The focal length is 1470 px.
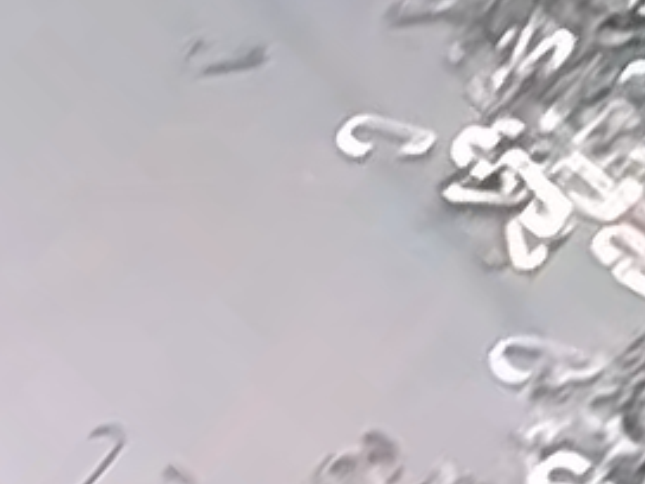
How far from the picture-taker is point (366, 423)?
513 mm

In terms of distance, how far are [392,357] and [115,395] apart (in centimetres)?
9.9

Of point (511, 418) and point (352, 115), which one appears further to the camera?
point (352, 115)

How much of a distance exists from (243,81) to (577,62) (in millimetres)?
140

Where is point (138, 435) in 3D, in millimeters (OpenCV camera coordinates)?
(-63, 66, 503)

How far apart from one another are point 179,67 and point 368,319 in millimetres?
153

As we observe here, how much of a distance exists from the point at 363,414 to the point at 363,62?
0.175m

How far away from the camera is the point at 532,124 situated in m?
0.608

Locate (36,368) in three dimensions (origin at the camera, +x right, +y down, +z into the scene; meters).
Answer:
(-0.101, 0.045, 0.518)

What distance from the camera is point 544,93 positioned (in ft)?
2.034

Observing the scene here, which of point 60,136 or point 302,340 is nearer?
point 302,340

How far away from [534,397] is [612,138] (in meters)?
0.136

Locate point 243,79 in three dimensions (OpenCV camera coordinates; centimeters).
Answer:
(-3.3, -6.9, 62.1)

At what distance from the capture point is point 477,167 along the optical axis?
58.3 cm

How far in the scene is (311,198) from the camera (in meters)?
0.582

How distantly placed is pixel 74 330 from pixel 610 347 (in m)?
0.191

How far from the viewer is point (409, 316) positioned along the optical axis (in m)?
0.545

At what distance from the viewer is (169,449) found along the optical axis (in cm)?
50.0

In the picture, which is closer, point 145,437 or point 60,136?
point 145,437

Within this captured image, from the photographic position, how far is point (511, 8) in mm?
646

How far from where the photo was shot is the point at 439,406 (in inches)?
20.41
